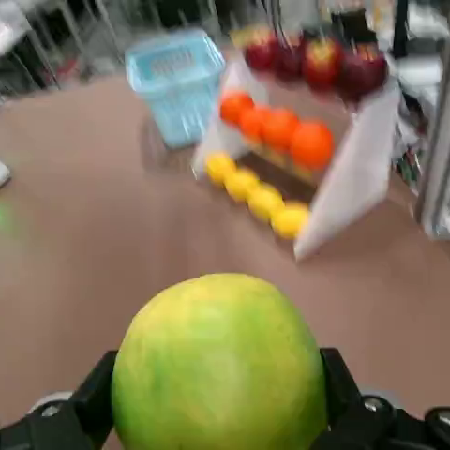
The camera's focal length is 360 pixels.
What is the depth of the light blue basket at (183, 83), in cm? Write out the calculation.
Physical span ~ 20.8 cm
Opposite edges: (148, 104), (223, 59)
Span in the image = sqrt((223 - 148)**2 + (104 - 59)**2) = 87 px
Distance from the camera = focal length * physical span / span in the image = 360 * 20.8 / 87 = 86.1 cm
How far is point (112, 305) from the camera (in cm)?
61.2
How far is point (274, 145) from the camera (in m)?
0.67
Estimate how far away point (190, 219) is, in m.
0.74
